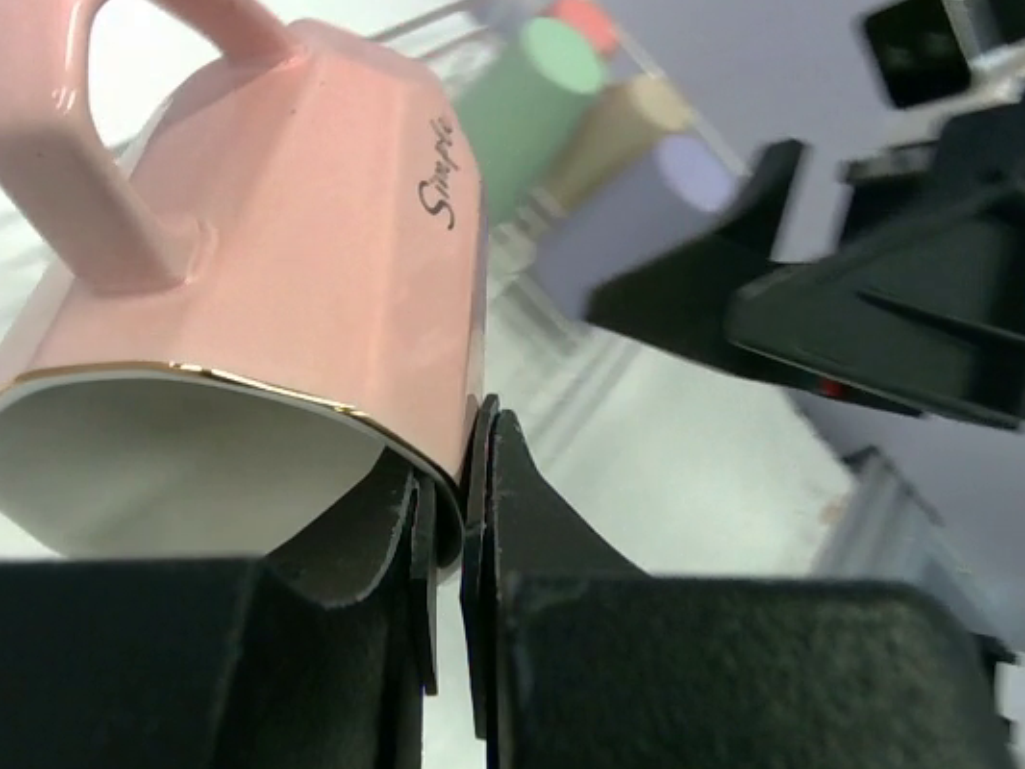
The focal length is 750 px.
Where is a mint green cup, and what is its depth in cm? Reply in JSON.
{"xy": [520, 112], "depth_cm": 45.8}
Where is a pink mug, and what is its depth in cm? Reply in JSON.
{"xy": [254, 320], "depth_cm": 9.9}
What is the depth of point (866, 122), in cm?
60.3
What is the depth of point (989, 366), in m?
0.201
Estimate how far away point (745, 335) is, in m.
0.190
